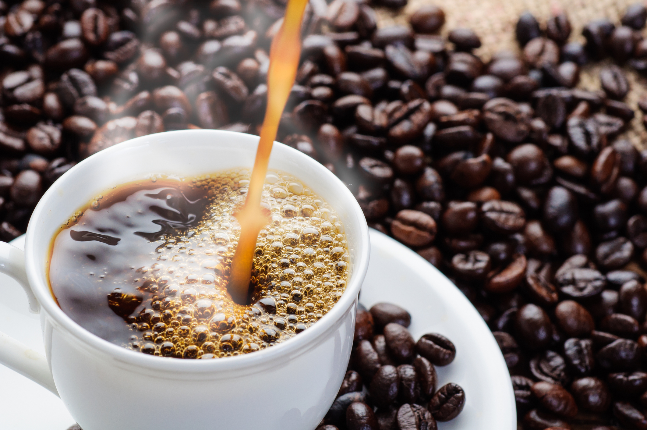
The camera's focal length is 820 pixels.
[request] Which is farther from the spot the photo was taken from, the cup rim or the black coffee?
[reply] That would be the black coffee.
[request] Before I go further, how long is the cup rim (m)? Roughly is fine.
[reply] 0.08m.
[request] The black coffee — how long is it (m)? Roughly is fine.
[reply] 0.08m end to end.
